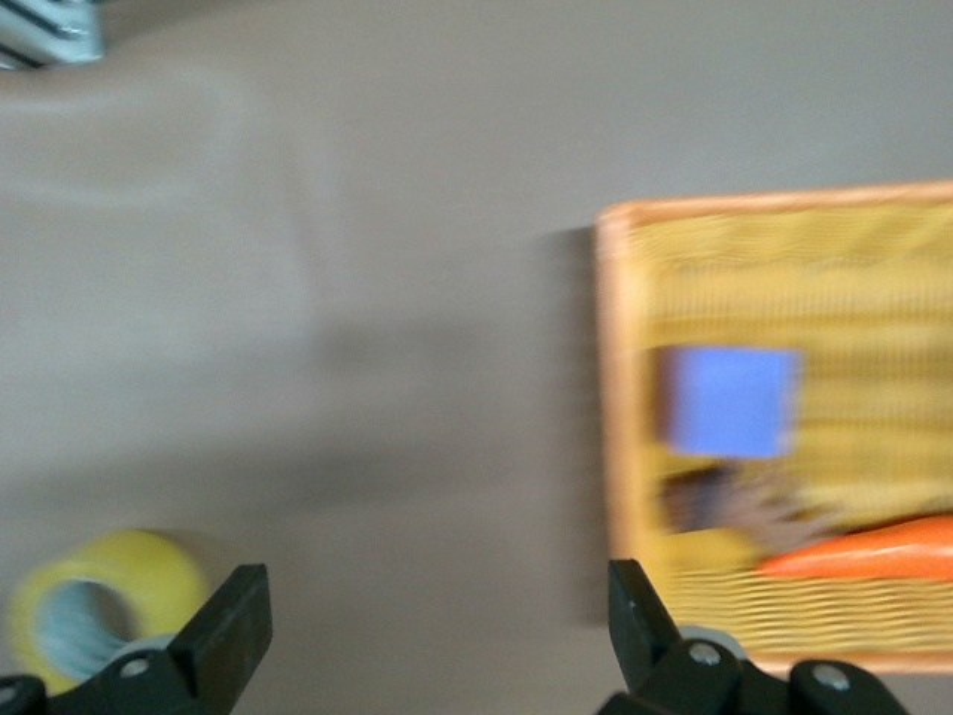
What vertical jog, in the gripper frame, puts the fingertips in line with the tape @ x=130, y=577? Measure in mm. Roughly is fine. 105 millimetres down
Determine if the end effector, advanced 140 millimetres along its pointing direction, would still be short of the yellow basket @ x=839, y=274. yes
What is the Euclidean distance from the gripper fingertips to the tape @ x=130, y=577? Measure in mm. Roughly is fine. about 310 millimetres
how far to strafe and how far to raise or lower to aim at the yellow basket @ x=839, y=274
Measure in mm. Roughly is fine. 250 millimetres right and 90 millimetres up
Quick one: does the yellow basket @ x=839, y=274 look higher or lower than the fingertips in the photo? higher
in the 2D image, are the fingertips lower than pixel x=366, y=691 no
